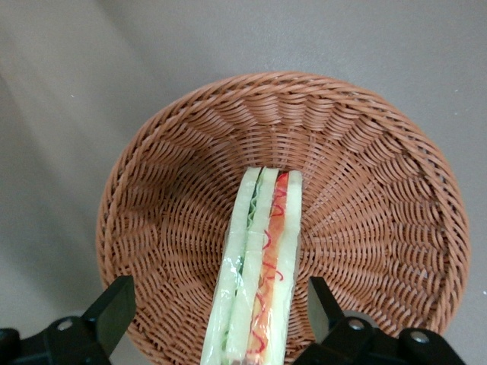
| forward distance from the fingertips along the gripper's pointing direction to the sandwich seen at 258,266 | 3.5 centimetres |
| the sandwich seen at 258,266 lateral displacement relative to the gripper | 2.1 centimetres to the right |
